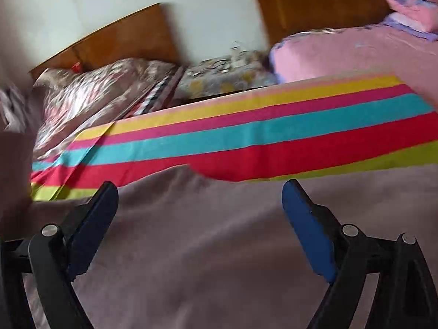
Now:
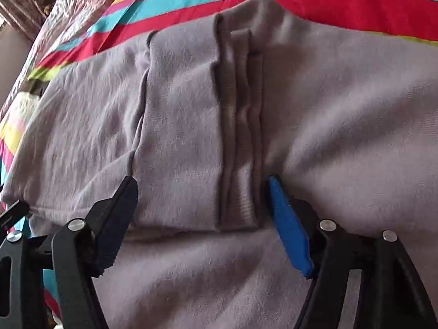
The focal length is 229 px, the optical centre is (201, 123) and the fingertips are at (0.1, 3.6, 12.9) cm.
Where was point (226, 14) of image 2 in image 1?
[157, 175]
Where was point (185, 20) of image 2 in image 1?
[132, 174]
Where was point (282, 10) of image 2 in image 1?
[193, 173]
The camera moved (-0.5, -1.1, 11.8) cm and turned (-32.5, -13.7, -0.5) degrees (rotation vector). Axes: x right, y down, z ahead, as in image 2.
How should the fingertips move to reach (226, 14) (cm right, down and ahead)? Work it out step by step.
Match in image 1: (157, 175)
Lens distortion: too large to triangulate
Depth by eye ≈ 17.4 cm
Right of the camera ≈ 2.1 cm
Down from the camera ≈ -9.1 cm
Offset = (right, down, depth) - fingertips = (2.1, -9.1, 17.4) - (0.1, 3.6, 12.9) = (2.0, -12.7, 4.5) cm
If I closed now, would that point be between the fingertips? no
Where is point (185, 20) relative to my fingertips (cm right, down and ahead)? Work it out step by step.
Match in image 1: (132, 174)
Lens distortion: too large to triangulate
Depth by eye ≈ 26.2 cm
Right of the camera ≈ -1.9 cm
Down from the camera ≈ -12.8 cm
Offset = (right, down, depth) - fingertips = (-1.9, -12.8, 26.2) - (0.1, 3.6, 12.9) = (-2.0, -16.4, 13.3) cm
If I closed now, would that point be between the fingertips? no
